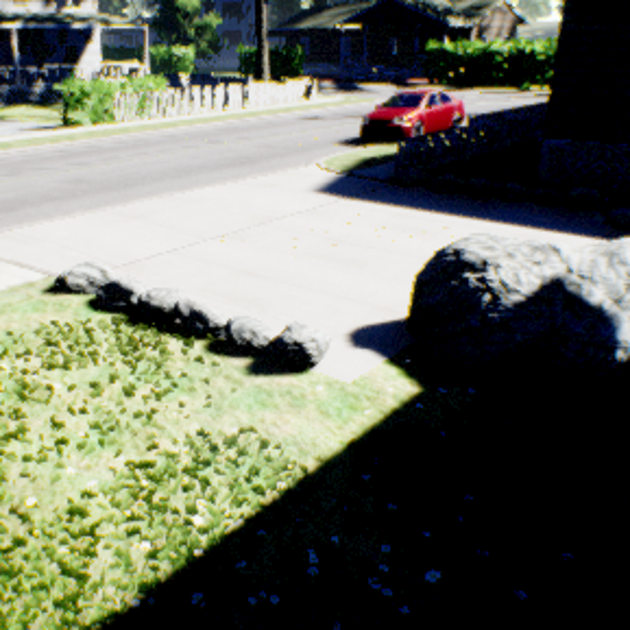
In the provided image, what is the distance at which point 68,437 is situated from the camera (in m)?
6.27

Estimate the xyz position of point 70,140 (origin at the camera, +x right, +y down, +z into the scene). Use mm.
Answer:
(-8897, -6278, 23978)

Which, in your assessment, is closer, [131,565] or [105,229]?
[131,565]

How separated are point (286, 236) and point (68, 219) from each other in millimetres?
4569

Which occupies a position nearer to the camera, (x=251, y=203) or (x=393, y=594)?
(x=393, y=594)

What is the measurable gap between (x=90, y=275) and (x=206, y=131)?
19.0m

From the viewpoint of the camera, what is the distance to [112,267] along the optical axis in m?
11.0

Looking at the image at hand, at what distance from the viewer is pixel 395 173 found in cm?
1811

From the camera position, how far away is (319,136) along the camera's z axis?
2646 centimetres

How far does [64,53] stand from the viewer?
4527 centimetres

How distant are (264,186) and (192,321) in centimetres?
920

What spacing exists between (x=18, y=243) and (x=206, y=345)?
564cm

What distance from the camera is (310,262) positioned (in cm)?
1158

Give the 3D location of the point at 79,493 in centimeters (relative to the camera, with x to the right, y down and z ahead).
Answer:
(-195, 146, 551)

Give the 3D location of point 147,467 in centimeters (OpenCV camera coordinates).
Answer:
(-147, 132, 588)

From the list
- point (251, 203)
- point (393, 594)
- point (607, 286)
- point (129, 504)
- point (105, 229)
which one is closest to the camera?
point (393, 594)

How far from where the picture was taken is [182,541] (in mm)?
5018

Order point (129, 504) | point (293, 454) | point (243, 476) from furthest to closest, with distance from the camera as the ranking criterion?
point (293, 454) > point (243, 476) > point (129, 504)

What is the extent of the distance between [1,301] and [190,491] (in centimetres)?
516

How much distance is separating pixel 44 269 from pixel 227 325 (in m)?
4.20

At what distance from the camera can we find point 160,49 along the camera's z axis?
67.2 metres

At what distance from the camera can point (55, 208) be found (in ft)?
47.8

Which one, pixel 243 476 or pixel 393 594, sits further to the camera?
pixel 243 476
